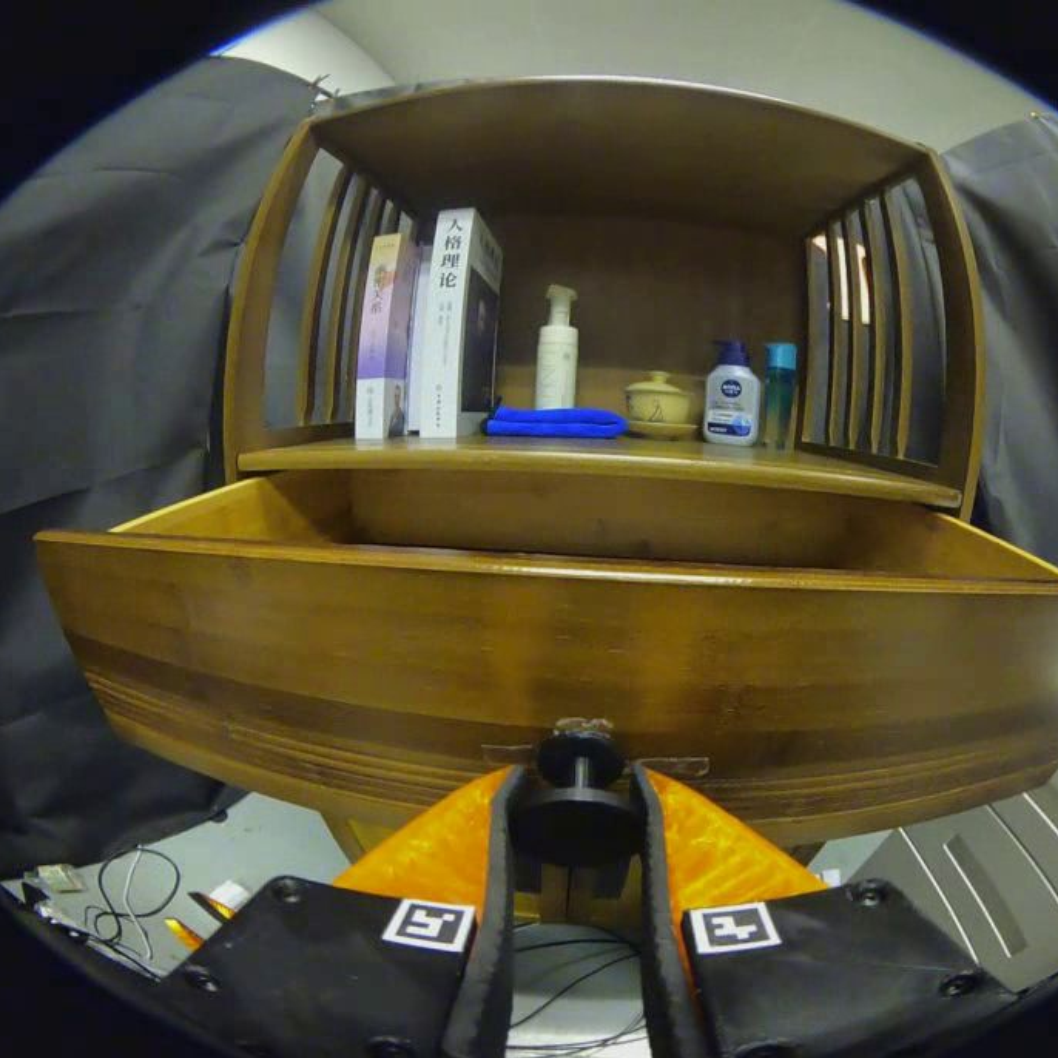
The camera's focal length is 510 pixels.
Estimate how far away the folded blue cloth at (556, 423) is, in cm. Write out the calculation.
Physical size ≈ 13.4 cm
Edge pixels: (486, 422), (626, 424)
Apparent size = √((626 − 486)² + (424 − 422)²) = 140 px
Depth = focal length × physical size ÷ apparent size = 510 × 13.4 ÷ 140 = 48.8 cm
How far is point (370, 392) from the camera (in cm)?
40.2
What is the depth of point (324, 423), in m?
0.423
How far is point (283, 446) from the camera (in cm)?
34.5
